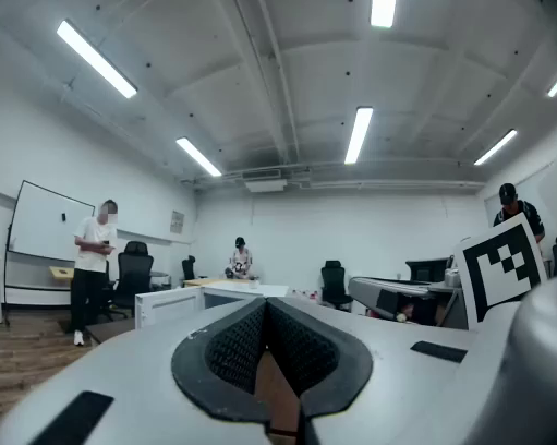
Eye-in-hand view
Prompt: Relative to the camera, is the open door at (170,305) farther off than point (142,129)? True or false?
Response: False

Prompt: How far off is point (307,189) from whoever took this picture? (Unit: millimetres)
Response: 4164mm

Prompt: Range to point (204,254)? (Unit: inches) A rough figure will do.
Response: 167in

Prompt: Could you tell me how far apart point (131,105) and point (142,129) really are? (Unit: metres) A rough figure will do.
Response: 0.58m

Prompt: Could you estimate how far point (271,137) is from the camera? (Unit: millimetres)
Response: 3178mm

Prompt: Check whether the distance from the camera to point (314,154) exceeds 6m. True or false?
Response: False

